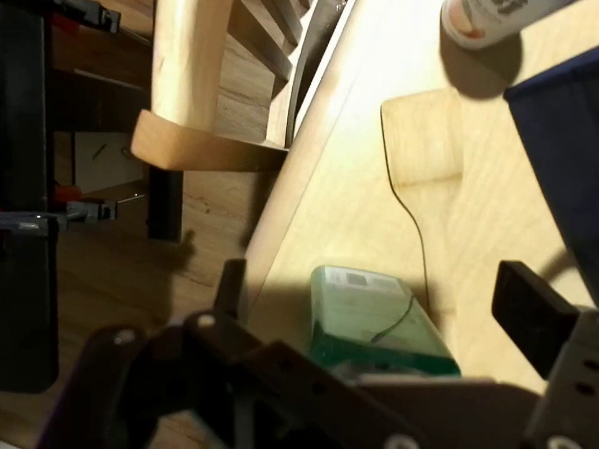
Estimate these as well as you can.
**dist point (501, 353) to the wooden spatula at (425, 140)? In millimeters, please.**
206 mm

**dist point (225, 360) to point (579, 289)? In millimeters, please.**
409 mm

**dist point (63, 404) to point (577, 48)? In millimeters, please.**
425 mm

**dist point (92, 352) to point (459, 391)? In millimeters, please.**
78 mm

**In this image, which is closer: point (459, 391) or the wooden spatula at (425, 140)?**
point (459, 391)

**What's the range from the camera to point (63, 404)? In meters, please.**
0.085 m

